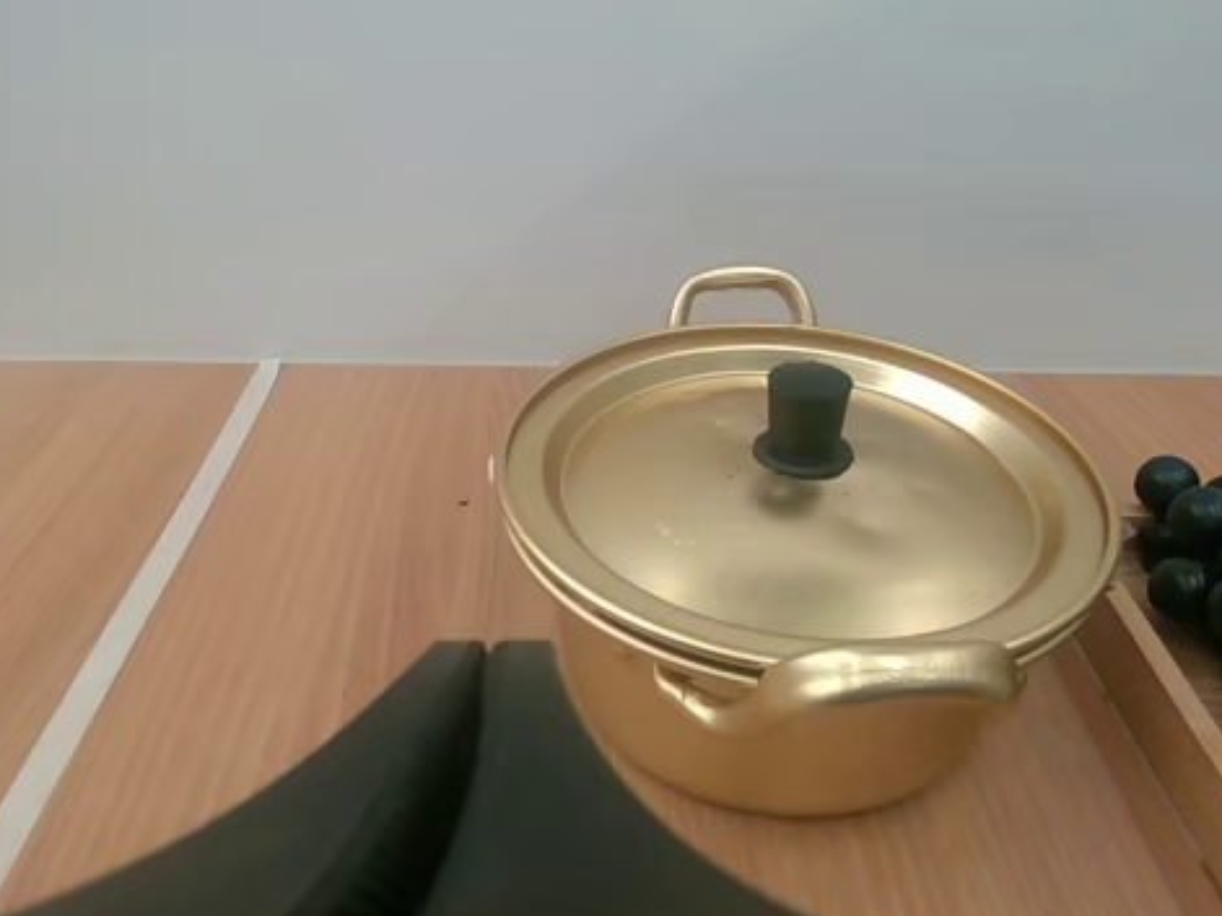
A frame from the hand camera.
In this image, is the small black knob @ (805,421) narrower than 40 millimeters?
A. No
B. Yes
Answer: B.
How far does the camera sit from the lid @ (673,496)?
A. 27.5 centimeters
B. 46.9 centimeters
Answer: A.
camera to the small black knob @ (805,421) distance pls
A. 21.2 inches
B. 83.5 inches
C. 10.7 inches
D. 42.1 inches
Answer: C.
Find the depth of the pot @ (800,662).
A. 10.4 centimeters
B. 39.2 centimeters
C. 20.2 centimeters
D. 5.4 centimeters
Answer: C.
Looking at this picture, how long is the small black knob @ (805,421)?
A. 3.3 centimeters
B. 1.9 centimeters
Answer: A.
